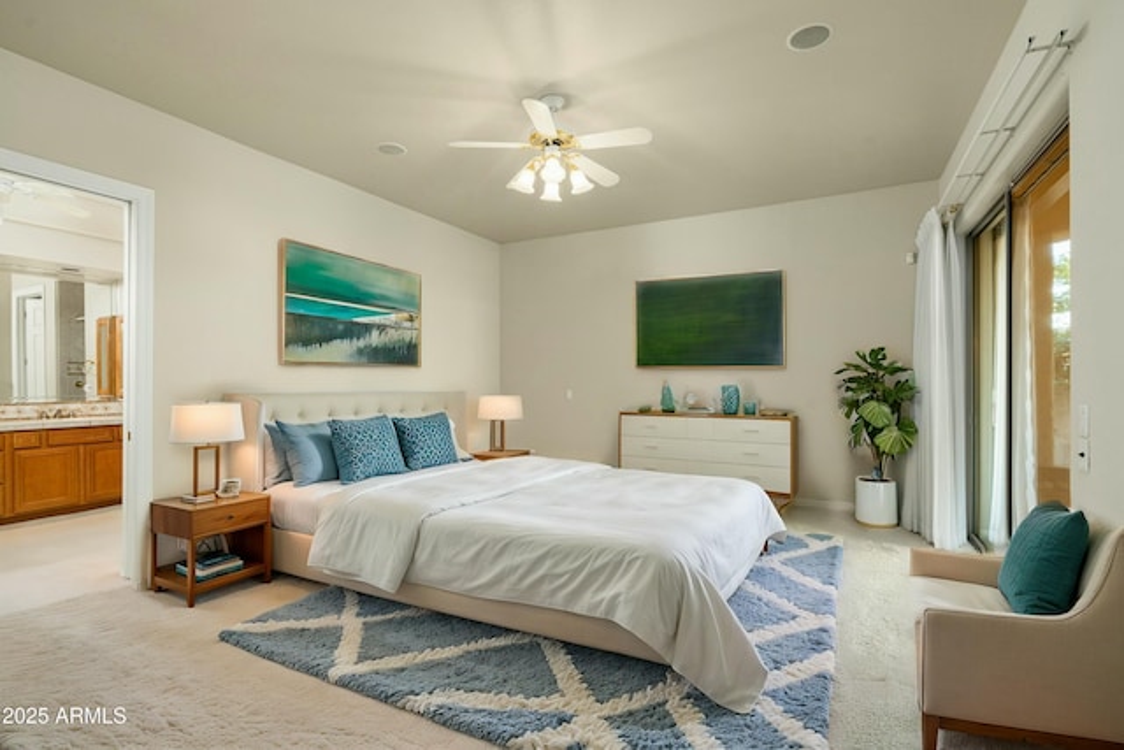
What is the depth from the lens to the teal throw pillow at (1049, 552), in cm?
180.5
